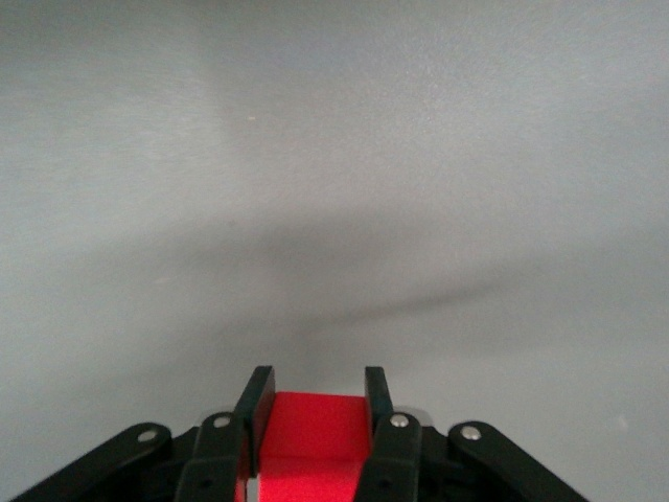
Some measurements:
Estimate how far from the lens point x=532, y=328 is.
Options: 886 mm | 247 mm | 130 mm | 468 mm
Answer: 247 mm
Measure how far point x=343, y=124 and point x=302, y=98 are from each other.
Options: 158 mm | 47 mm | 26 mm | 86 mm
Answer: 26 mm
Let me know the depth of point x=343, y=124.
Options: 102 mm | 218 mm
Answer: 218 mm
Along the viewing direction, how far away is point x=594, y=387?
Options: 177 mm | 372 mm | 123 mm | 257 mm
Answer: 257 mm
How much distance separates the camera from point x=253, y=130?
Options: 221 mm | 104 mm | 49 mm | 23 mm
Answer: 221 mm
